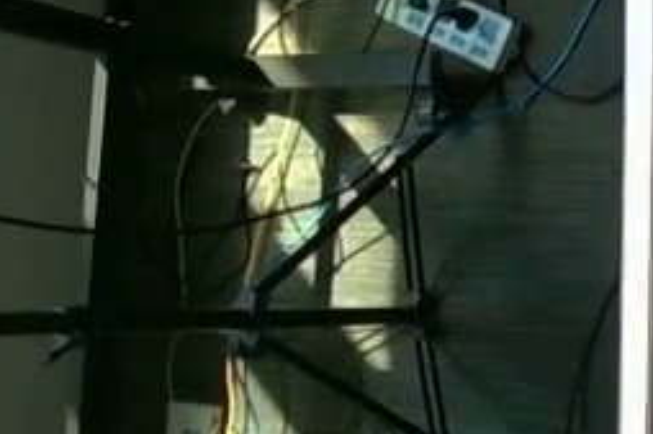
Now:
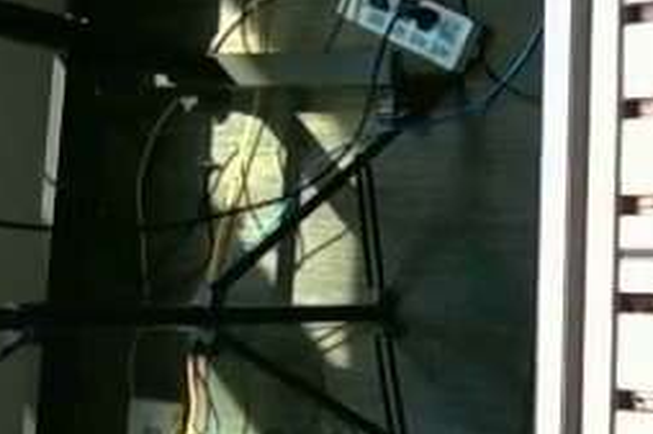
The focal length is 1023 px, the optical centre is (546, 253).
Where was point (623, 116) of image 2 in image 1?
out of view
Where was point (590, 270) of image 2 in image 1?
out of view
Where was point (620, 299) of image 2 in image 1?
out of view
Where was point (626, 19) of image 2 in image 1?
out of view
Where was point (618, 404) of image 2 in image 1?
out of view
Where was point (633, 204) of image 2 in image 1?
out of view
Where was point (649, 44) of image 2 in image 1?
out of view
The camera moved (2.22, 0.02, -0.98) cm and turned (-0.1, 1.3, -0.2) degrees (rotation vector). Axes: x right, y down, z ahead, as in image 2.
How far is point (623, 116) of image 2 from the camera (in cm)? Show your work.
Same point in image 1: out of view, so can't triangulate
Estimated depth ≈ 37.4 cm
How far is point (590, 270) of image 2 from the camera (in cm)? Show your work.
Same point in image 1: out of view, so can't triangulate
Estimated depth ≈ 37.3 cm
